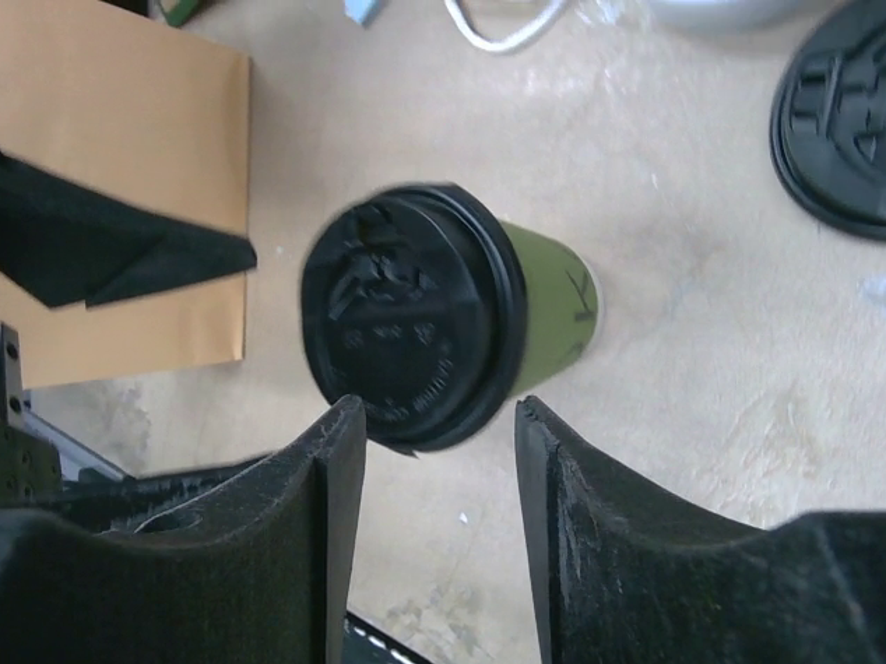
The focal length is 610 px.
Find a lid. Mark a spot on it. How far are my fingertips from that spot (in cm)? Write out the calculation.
Where the fingertips would meet: pixel (439, 407), depth ≈ 15.0 cm
Lid: pixel (411, 271), depth ≈ 19.5 cm
Ahead = object depth − fingertip depth = 19.5 − 15.0 = 4.5 cm
Right of the fingertips ≈ -0.9 cm
Down from the fingertips ≈ -3.9 cm
Total distance = √(ahead² + right² + down²) = √(4.5² + (-0.9)² + (-3.9)²) = 6.0 cm
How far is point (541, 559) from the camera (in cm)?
11.0
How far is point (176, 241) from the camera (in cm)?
20.0
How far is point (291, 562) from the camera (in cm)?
7.6
